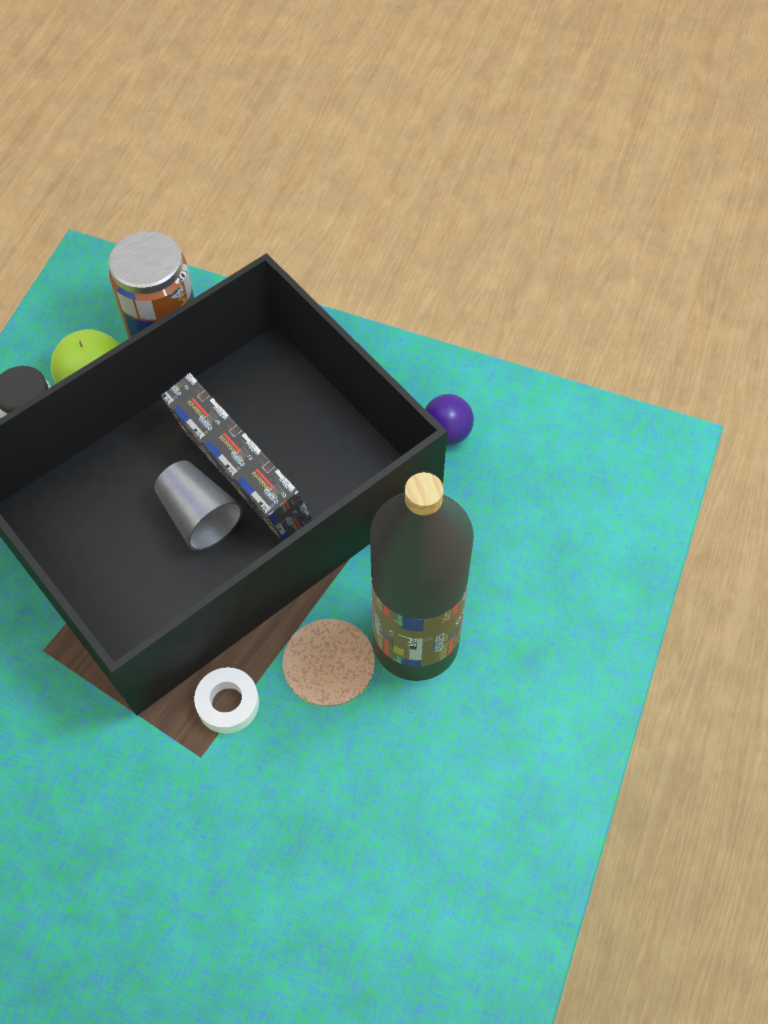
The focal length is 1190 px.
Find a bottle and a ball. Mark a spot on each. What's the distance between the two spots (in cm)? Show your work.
Bottle: at (419, 579), depth ≈ 98.3 cm
Ball: at (452, 416), depth ≈ 127.5 cm
Gap in the image plane ≈ 16.4 cm
Depth gap = 127.5 − 98.3 = 29.2 cm
Distance = √(gap in the image plane² + depth gap²) = √(16.4² + 29.2²) = 33.5 cm
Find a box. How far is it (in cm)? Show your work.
Position in the image: (237, 458)
Edges: (221, 471), (253, 443)
Size in pixels = √((253 − 221)² + (471 − 443)²) = 43 px
Real size ≈ 4.5 cm
Distance = focal length × real size / size in pixels = 1190 × 4.5 / 43 = 124.5 cm
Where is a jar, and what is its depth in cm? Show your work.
Position in the image: (148, 279)
Edges: (136, 233), (162, 317)
Size in pixels = √((162 − 136)² + (317 − 233)²) = 88 px
Real size ≈ 9.3 cm
Distance = focal length × real size / size in pixels = 1190 × 9.3 / 88 = 125.8 cm
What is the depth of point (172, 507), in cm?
122.3
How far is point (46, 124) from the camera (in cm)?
275.7
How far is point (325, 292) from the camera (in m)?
2.519
